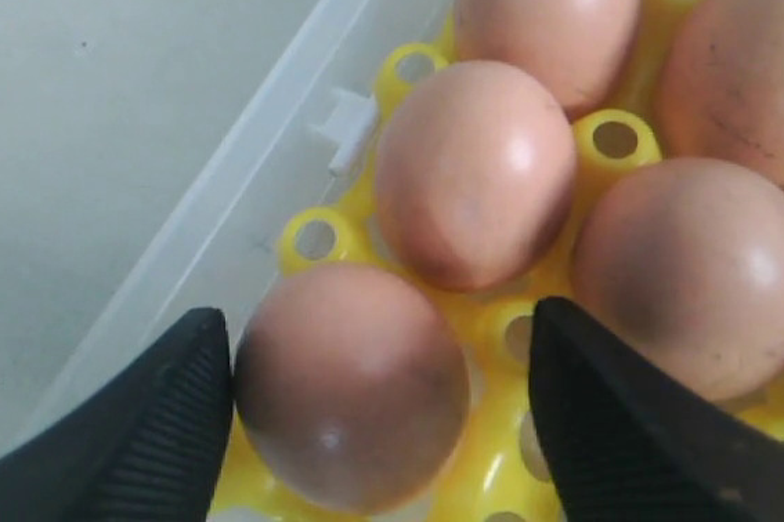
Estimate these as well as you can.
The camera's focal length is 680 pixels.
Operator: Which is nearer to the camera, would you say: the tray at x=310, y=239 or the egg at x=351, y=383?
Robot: The egg.
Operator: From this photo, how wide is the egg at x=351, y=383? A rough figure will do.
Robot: 4 centimetres.
